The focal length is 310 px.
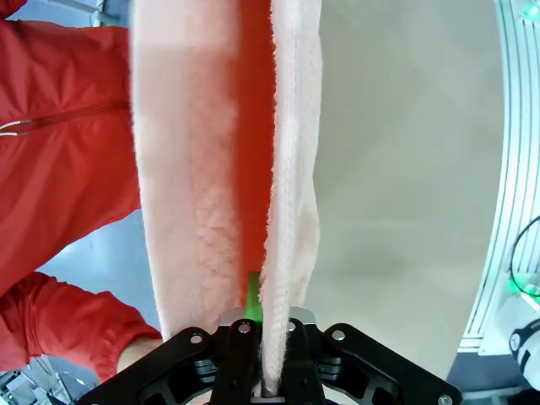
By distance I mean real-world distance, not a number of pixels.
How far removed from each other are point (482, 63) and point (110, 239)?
2.069 meters

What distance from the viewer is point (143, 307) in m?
1.882

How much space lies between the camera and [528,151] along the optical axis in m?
0.491

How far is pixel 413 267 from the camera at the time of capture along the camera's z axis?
484 mm

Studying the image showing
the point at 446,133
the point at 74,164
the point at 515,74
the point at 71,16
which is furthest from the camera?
the point at 71,16

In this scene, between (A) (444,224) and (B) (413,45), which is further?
(A) (444,224)

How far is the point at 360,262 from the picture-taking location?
0.509 m

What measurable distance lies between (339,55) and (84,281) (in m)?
2.339

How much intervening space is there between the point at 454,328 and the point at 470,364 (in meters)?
1.540

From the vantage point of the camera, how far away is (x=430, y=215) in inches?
18.01

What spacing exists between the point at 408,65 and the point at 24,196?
1.947ft

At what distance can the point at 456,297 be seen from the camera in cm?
47.1

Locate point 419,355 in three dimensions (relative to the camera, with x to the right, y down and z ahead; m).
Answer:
(0.303, 0.299, 0.516)

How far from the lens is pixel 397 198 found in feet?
1.534

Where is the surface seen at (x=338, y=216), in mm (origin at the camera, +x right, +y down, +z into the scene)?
(115, 15, 502)

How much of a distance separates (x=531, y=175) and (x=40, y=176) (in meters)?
0.909

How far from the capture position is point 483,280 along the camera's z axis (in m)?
0.581

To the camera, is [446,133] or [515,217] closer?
[446,133]

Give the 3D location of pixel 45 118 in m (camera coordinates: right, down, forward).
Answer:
(-0.300, -0.119, 0.322)

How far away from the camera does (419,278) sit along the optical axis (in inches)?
19.10

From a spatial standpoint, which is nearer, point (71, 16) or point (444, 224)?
point (444, 224)

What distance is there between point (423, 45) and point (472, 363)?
76.15 inches

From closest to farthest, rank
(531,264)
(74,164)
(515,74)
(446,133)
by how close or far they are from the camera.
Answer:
1. (74,164)
2. (446,133)
3. (515,74)
4. (531,264)
